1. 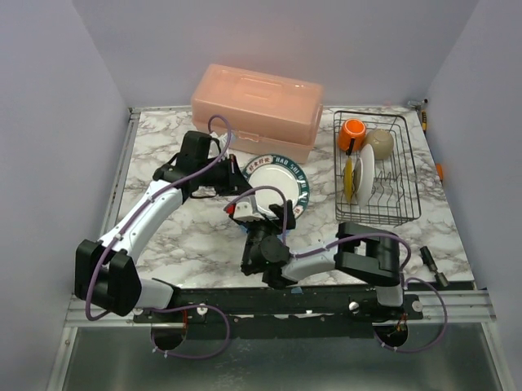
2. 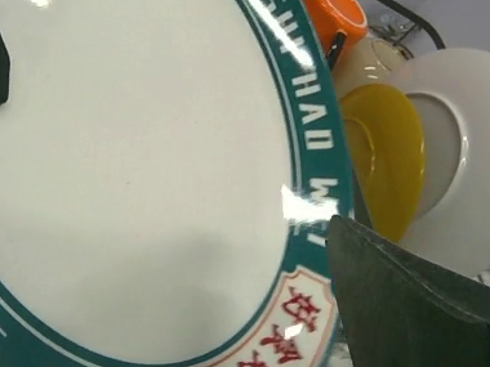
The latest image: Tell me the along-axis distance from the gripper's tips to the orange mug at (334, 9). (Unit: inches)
13.7 inches
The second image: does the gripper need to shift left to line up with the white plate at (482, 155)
No
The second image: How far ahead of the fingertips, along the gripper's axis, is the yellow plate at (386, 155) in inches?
6.2 inches
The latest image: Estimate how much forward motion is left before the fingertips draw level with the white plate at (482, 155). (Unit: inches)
5.6 inches
